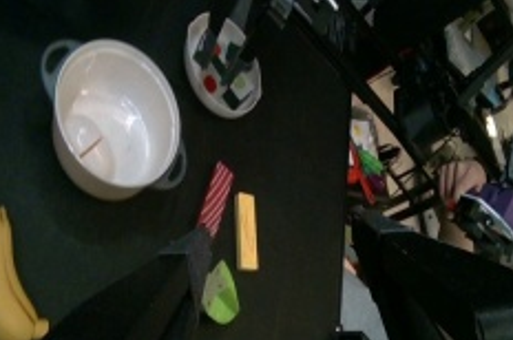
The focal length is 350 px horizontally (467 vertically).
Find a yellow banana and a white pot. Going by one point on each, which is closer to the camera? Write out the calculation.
Yellow banana: pixel (16, 323), depth ≈ 26.2 cm
White pot: pixel (116, 124), depth ≈ 37.0 cm
Comparison: 26.2 < 37.0
Closer: yellow banana
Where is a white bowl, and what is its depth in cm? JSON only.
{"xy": [195, 29], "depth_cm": 44.7}
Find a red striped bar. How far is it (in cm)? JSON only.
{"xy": [222, 182], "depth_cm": 43.9}
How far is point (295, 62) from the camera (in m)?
0.623
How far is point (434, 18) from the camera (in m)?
0.738
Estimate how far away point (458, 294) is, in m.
0.078
